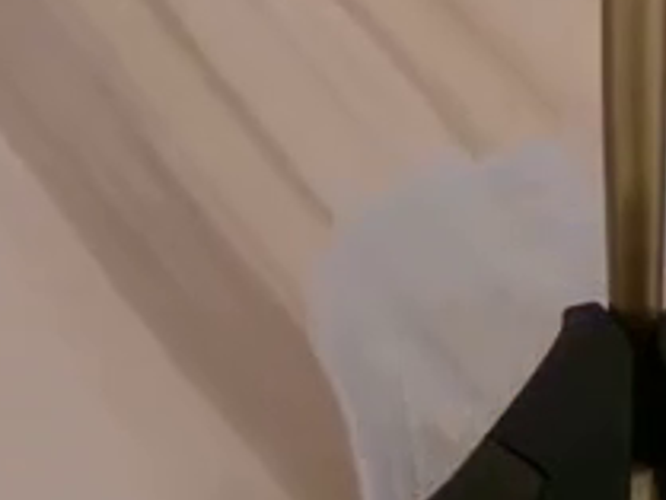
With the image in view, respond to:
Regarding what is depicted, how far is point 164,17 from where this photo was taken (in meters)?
0.291

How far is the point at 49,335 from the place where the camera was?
27.8 centimetres

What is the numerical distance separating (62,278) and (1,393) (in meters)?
0.031

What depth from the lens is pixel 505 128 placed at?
272 mm

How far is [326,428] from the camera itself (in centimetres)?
26.3

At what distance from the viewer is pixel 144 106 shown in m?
0.287

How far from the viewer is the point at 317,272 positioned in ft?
0.891

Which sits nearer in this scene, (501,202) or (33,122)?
(501,202)

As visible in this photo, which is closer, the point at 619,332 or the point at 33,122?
the point at 619,332

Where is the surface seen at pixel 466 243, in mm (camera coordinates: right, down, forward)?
(35, -2, 267)

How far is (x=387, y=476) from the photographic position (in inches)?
10.19

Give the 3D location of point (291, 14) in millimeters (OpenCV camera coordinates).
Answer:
(-11, -65, 287)

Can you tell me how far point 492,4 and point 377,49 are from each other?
34mm

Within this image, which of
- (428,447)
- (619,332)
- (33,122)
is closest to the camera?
(619,332)

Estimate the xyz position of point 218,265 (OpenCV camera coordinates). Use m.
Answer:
(-0.028, 0.004, 0.275)

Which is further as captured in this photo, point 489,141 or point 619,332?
point 489,141

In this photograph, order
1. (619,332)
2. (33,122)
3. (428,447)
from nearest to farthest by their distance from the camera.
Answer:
(619,332) → (428,447) → (33,122)

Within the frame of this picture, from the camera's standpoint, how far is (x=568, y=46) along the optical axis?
0.274m

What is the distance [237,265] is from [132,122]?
4.9cm

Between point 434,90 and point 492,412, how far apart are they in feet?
0.283

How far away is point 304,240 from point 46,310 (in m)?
0.066

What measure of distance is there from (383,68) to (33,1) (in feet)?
0.318

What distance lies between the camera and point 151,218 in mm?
281
